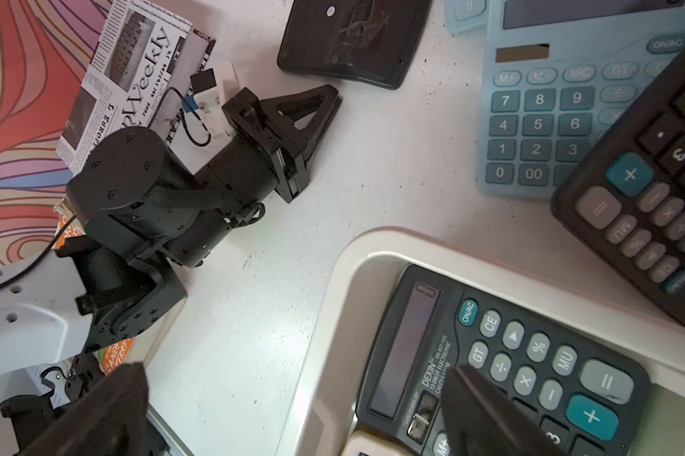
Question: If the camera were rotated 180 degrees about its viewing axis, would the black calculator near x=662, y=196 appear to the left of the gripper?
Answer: yes

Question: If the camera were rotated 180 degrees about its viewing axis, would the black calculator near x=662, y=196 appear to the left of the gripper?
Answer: yes

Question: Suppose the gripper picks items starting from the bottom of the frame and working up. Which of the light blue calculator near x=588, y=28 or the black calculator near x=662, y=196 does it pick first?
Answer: the black calculator

